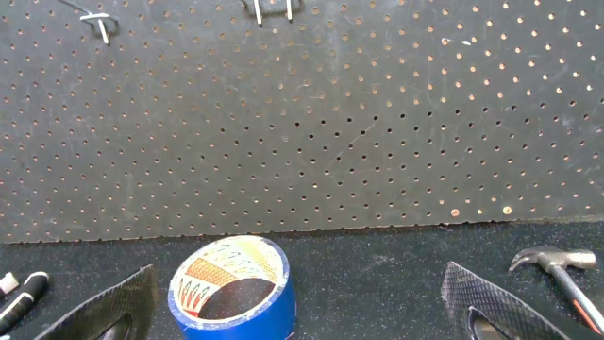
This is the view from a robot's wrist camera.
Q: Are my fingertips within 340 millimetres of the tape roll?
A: Yes.
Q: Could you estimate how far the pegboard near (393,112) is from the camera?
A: 298 millimetres.
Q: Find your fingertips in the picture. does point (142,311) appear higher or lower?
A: Lower.
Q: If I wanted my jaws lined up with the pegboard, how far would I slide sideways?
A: 85 millimetres to the right.
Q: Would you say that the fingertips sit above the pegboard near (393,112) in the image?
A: No.
